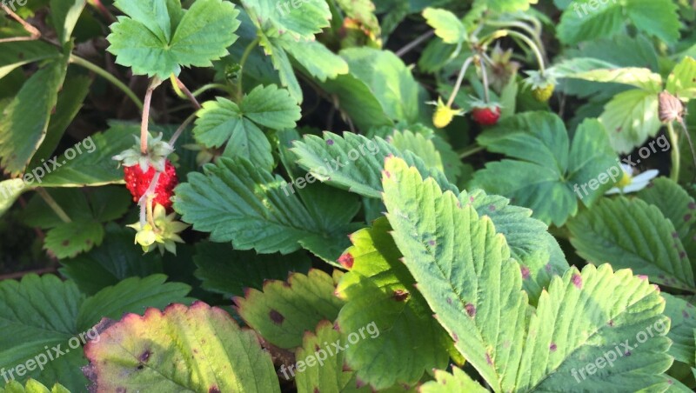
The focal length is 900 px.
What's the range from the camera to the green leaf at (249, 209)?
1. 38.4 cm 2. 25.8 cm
2
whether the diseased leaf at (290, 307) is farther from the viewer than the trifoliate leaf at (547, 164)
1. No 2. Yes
1
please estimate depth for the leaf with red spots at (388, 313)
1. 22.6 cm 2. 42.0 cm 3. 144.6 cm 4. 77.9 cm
1
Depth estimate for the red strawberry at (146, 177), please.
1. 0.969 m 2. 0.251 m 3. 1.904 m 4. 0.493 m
2
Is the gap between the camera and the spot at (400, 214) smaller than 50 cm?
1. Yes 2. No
1
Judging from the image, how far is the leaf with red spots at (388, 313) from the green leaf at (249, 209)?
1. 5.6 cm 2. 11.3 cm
1
